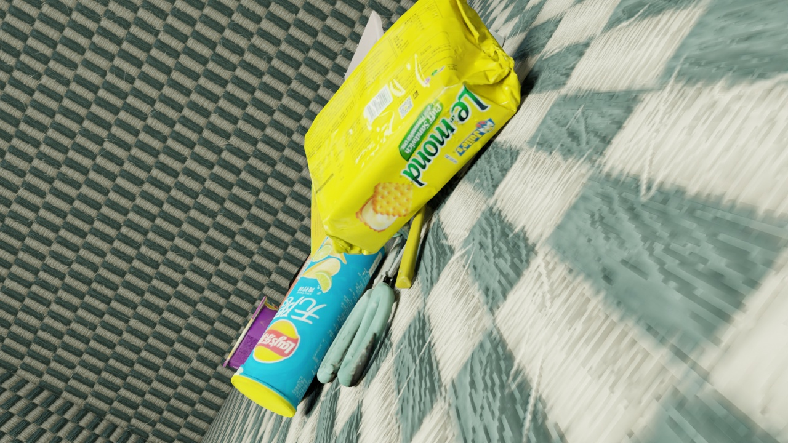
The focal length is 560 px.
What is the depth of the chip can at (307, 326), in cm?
60.3
